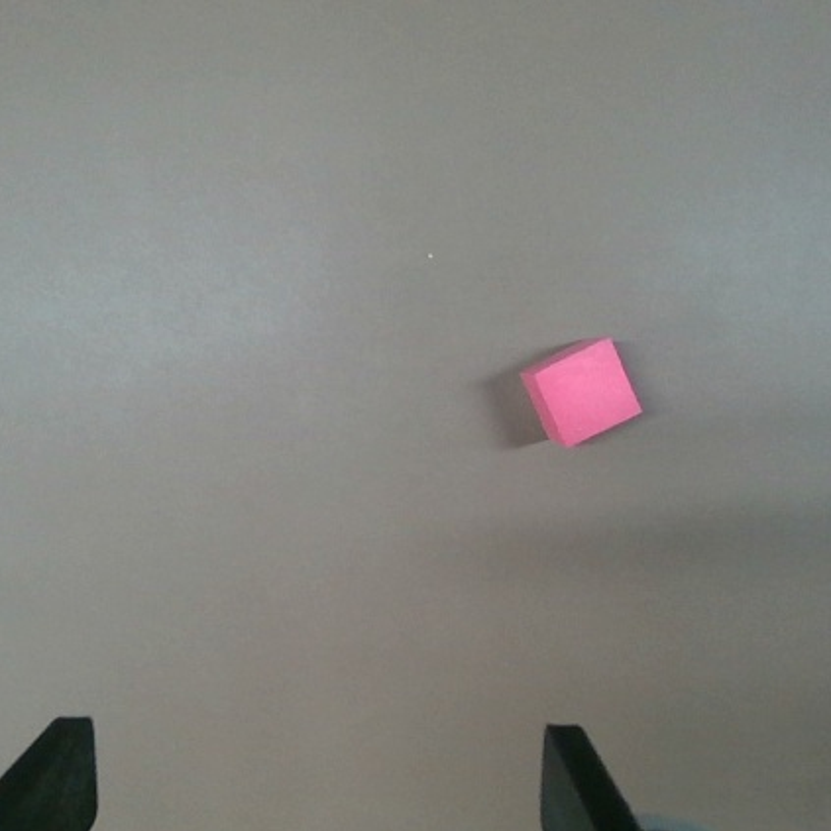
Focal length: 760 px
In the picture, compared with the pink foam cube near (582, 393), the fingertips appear lower.
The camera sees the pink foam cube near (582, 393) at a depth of 54.2cm.
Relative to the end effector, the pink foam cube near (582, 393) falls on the right.
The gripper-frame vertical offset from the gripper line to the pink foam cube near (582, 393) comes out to 9.0cm up.
